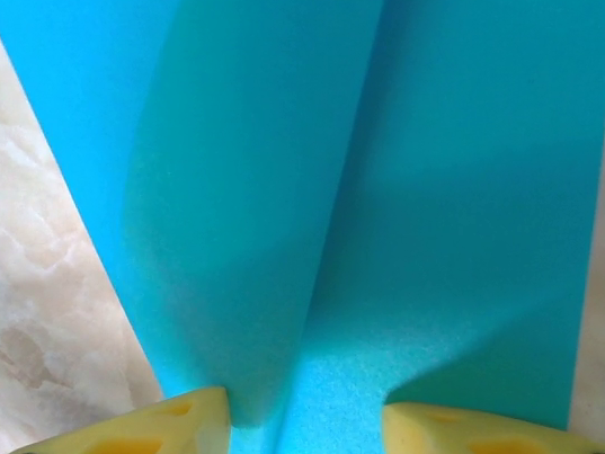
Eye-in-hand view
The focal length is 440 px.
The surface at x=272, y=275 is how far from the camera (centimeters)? Somewhere near 7.9 centimeters.
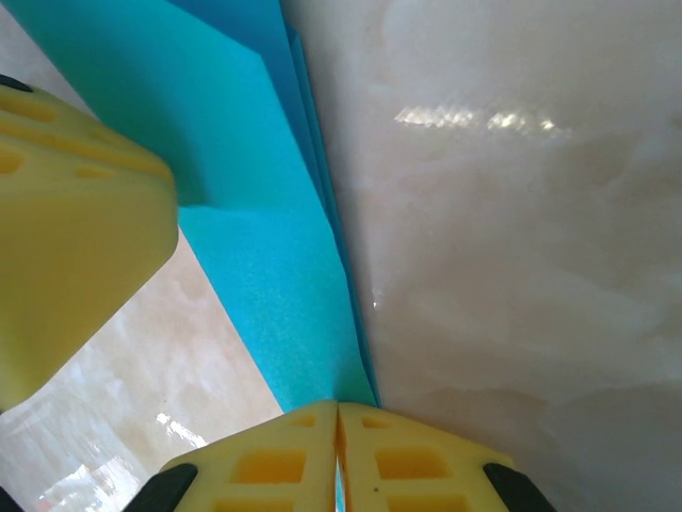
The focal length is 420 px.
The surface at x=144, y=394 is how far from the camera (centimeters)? Somewhere near 13.6 centimeters.
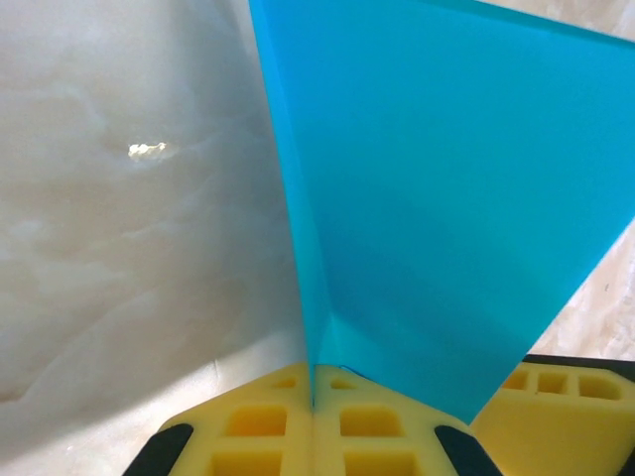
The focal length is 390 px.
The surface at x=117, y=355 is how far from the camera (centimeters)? Somewhere near 8.8 centimeters.
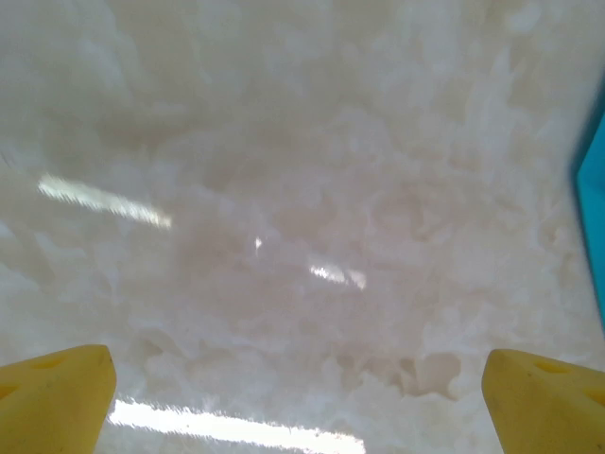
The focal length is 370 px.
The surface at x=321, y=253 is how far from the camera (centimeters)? Somewhere near 18.7 centimeters.
